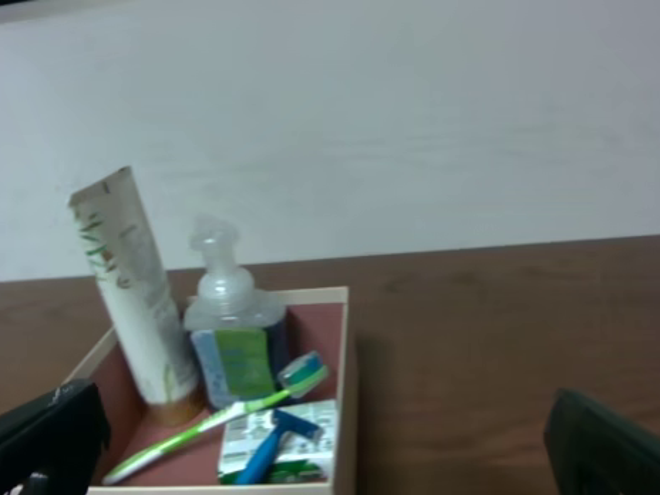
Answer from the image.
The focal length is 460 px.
<question>Should the end effector go left or right so it's aligned with the bottle seen at (235, 313)?</question>
<answer>Looks like left.</answer>
<question>TCP to the small box seen at (188, 467), side/vertical/depth components?</question>
<answer>The small box seen at (188, 467) is 9.8 cm to the left, 21.4 cm down and 17.2 cm forward.</answer>
<question>How far must the fingertips go to be at the toothbrush?</question>
<answer>That's about 25.9 cm.</answer>
<question>How far forward along the tool axis does the bottle seen at (235, 313) sit relative to the gripper's fingertips?</question>
<answer>Looks like 21.2 cm.</answer>
